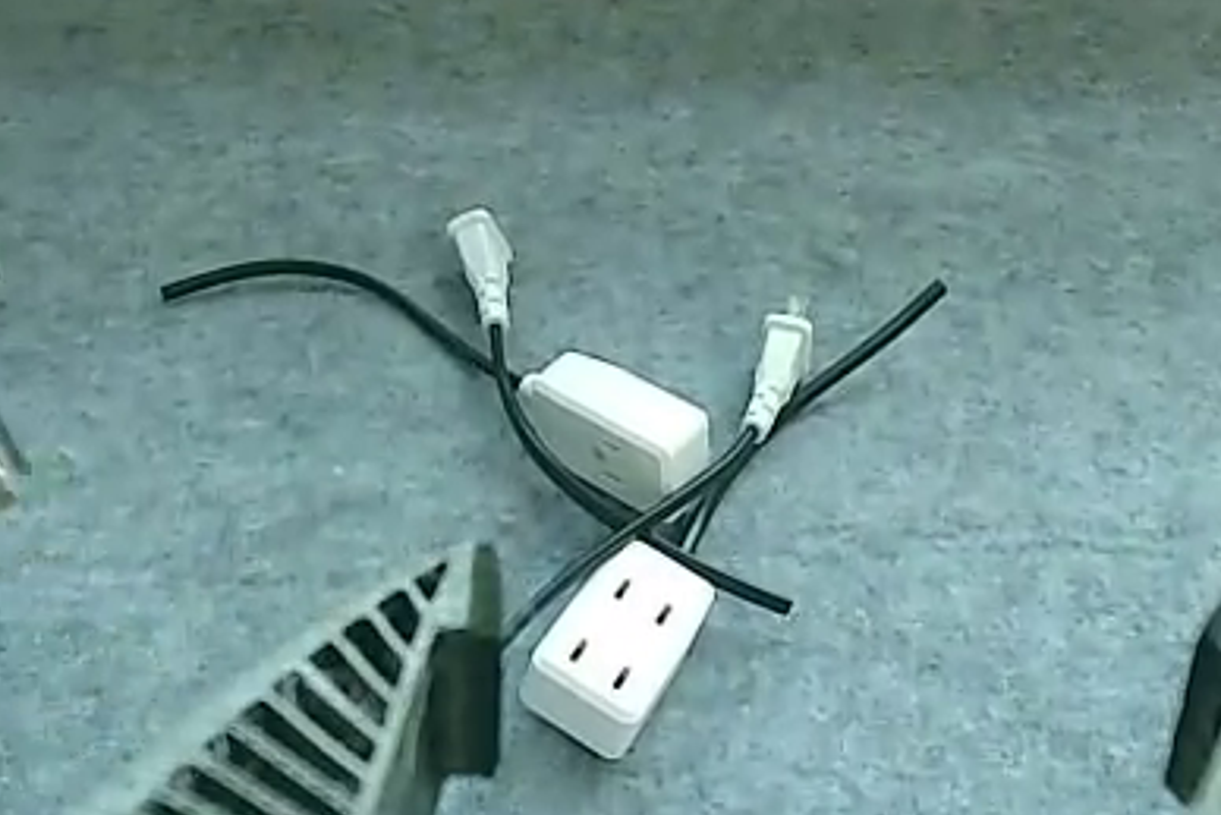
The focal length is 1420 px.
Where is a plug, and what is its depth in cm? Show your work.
Location: (605, 662)
Endpoints: (563, 728), (671, 565)
Size in pixels = √((671 − 563)² + (728 − 565)²) = 196 px
Real size ≈ 4.5 cm
Depth = focal length × real size ÷ size in pixels = 1420 × 4.5 ÷ 196 = 32.6 cm
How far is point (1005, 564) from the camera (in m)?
0.37
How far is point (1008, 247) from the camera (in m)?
0.45
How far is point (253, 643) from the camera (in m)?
0.34
